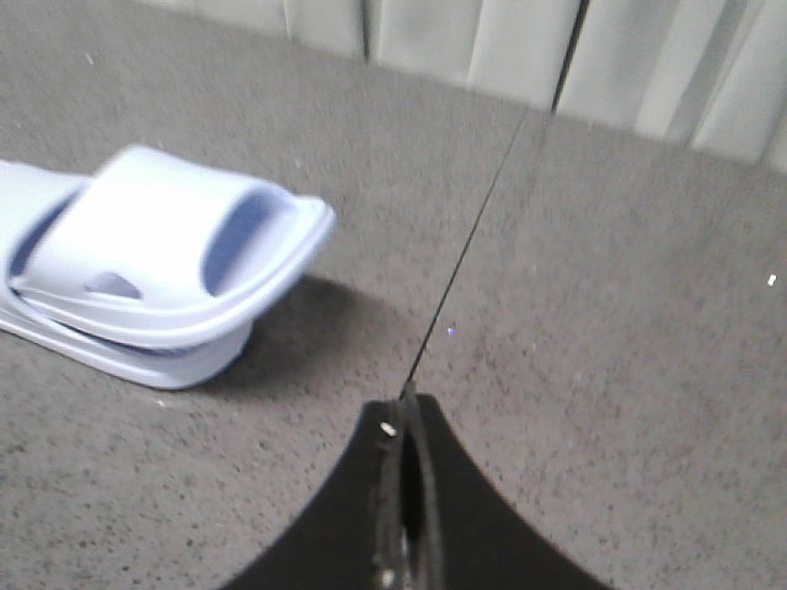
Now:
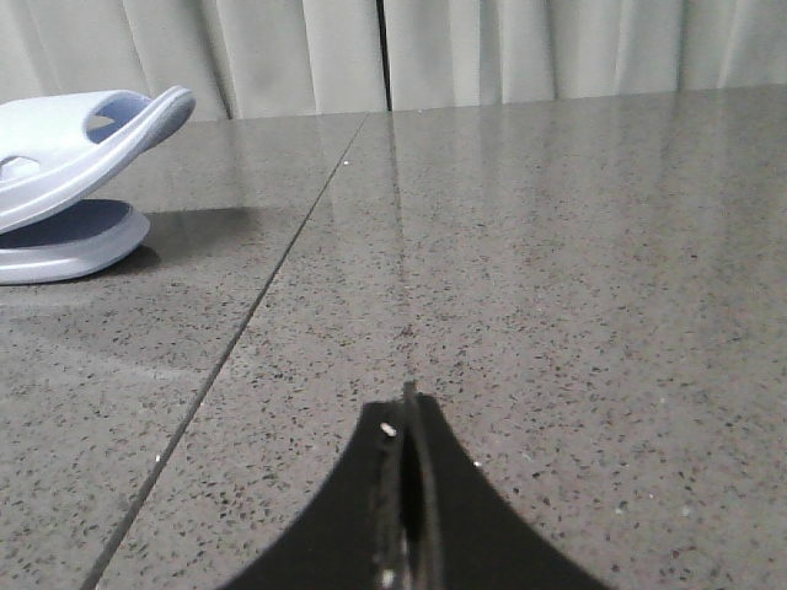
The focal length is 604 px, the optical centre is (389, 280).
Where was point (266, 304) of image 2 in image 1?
hidden
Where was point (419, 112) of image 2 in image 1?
[589, 129]
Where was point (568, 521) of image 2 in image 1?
out of view
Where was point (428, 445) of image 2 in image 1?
on the gripper
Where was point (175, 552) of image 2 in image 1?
out of view
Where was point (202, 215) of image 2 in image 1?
[310, 291]
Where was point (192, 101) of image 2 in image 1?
[330, 230]
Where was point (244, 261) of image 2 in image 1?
[343, 419]
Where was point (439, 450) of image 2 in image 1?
on the gripper
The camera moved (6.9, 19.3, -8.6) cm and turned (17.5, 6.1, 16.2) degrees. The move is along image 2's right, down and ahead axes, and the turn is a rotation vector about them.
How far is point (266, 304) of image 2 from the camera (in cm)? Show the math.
In image 1: hidden, so can't triangulate
Depth by eye ≈ 32.7 cm
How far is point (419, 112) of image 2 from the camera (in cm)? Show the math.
In image 1: (589, 129)
Lens distortion: small
Without the rotation = (589, 129) rotated by (-17.5, -6.1, -16.2) degrees = (493, 278)
Parallax in y = 278 − 112 = 166 px
Pixels from centre = 278 − 280 = -2 px
Depth = (focal length × move down − pixels from centre × move ahead) / parallax = (604 × 19.3 − (-2) × (-8.6)) / 166 = (11657.2 − 17.2) / 166 = 11640 / 166 = 70.1 cm
